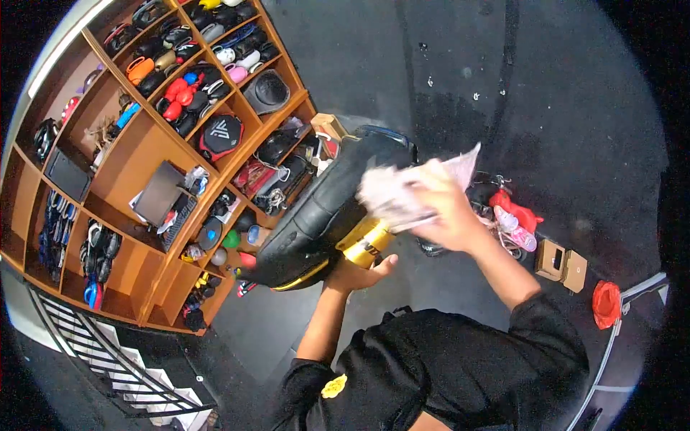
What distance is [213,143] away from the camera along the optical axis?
133.1 cm

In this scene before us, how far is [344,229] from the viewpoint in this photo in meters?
0.356

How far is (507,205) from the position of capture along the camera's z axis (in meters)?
1.190

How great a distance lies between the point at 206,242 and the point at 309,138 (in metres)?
1.328

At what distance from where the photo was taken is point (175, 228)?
4.140 feet

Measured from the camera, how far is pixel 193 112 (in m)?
1.028

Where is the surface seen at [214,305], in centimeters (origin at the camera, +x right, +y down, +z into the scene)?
(-115.3, 78.8, 175.1)

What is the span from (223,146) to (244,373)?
6.696 ft

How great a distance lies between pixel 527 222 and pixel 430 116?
0.995 meters

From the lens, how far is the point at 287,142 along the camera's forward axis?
1.910 m

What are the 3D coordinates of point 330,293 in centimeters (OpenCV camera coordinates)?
(-1.2, 13.3, 39.6)

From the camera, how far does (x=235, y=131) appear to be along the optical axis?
139.9 centimetres

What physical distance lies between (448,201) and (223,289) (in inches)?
80.97

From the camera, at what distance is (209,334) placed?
1680mm

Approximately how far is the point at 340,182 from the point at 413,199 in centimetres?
11.1

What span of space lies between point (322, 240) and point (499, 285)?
1.062 ft

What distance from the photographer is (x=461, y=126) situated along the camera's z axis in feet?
3.311

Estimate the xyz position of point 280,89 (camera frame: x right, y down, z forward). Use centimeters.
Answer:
(-43.8, -104.6, 147.8)
